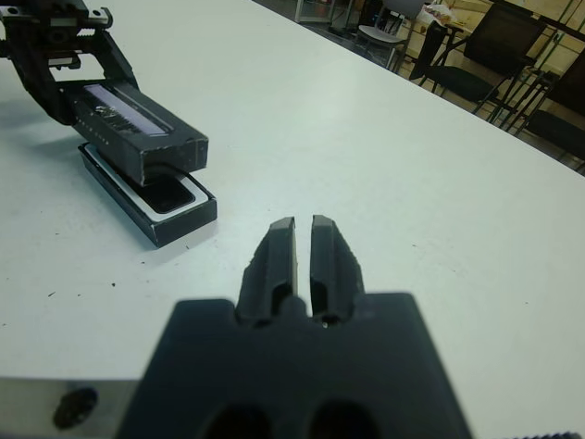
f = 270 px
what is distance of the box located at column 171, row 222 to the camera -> 18.5 centimetres or so.
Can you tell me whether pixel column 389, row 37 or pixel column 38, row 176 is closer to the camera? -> Pixel column 38, row 176, it seems.
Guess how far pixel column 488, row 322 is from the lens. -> It's 19.9 centimetres away.
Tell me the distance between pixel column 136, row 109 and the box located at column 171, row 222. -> Looks like 9.2 centimetres.
